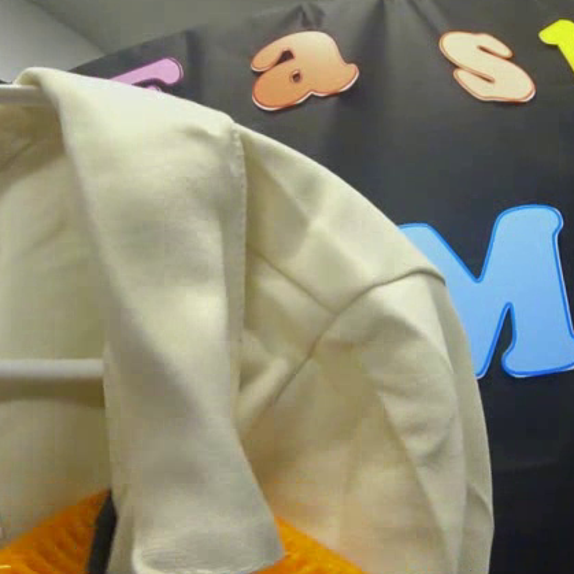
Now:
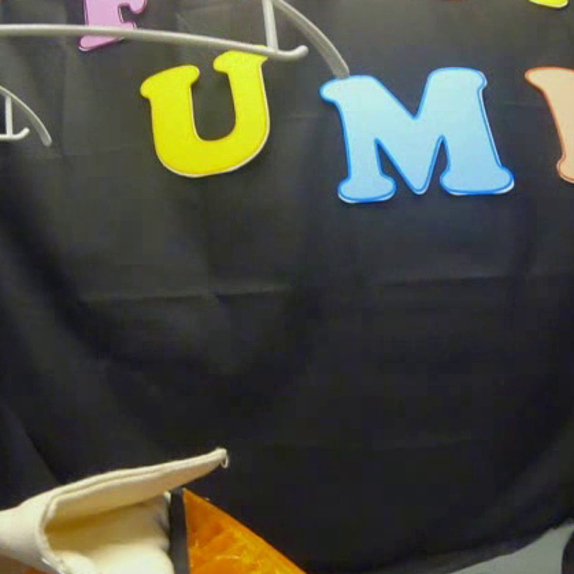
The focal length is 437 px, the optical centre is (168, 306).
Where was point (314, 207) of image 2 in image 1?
hidden
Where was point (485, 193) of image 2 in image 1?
[553, 372]
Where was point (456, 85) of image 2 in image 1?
[529, 230]
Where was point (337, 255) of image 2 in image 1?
hidden
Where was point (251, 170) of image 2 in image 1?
hidden
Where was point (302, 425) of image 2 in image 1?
out of view
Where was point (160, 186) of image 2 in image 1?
hidden
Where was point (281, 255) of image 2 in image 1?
hidden
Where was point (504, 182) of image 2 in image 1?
out of view
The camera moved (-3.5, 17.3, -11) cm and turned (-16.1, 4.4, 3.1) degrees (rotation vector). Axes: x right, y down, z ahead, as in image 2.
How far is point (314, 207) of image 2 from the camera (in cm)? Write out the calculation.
Match in image 1: hidden, so can't triangulate
Depth: about 75.9 cm
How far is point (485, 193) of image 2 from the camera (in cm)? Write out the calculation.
Match in image 1: (553, 372)
Lens distortion: too large to triangulate
Depth: about 62.4 cm
